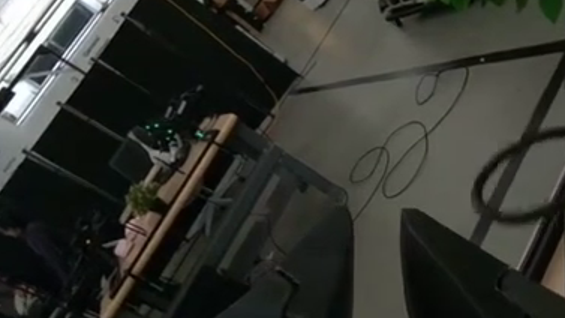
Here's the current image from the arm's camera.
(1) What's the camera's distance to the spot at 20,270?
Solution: approximately 3.81 m
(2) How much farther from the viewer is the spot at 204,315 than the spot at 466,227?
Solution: approximately 0.35 m
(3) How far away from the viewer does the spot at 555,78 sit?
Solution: approximately 2.18 m
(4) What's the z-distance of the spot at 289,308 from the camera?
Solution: approximately 0.06 m
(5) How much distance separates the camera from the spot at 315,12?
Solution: approximately 4.97 m
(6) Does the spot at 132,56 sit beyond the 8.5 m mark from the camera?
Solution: no
